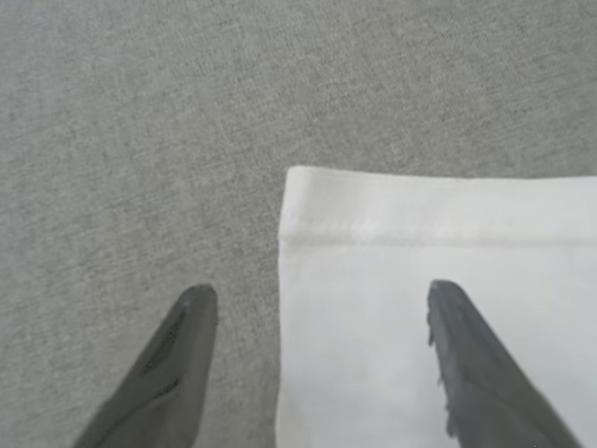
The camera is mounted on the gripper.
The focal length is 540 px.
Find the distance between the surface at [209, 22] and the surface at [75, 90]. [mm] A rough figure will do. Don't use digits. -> forty-six millimetres
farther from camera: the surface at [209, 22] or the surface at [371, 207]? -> the surface at [209, 22]
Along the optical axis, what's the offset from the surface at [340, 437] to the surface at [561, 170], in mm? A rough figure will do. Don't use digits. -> twenty millimetres
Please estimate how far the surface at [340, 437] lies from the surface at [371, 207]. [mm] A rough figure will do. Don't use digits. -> fifty-four millimetres
